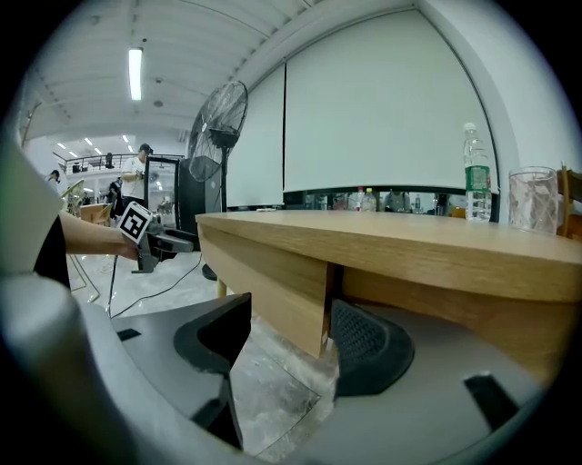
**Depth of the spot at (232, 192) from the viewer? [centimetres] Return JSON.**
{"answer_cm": 228.5}

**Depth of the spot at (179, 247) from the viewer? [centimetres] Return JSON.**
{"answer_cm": 27.6}

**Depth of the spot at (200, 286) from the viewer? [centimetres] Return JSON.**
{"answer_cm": 73.6}

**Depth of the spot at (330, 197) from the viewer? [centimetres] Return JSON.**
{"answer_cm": 120.0}

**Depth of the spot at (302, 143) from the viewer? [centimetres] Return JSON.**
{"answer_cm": 118.6}

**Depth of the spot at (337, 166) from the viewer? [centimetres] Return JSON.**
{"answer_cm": 99.2}

